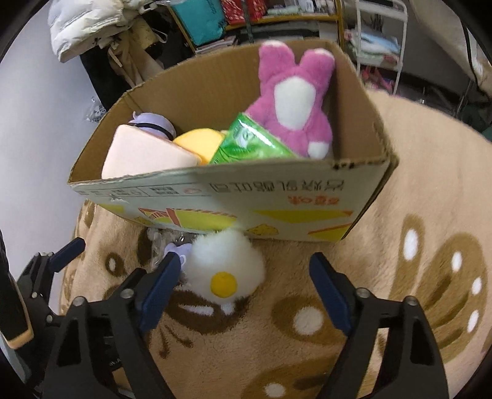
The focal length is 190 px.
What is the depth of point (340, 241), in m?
0.152
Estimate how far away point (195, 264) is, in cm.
12.4
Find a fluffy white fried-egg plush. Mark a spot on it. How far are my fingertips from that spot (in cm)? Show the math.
Where the fingertips would meet: pixel (246, 256), depth ≈ 12.9 cm
Fluffy white fried-egg plush: pixel (224, 270), depth ≈ 11.4 cm
Ahead = object depth − fingertip depth = 11.4 − 12.9 = -1.5 cm
Right of the fingertips ≈ -1.4 cm
Down from the fingertips ≈ 0.5 cm
Distance = √(ahead² + right² + down²) = √((-1.5)² + (-1.4)² + 0.5²) = 2.1 cm
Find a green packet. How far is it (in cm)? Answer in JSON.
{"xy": [249, 141], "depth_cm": 12.1}
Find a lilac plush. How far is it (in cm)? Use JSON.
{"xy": [153, 121], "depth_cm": 19.0}
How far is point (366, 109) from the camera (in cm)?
7.0
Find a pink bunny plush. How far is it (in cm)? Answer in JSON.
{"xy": [292, 101], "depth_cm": 12.7}
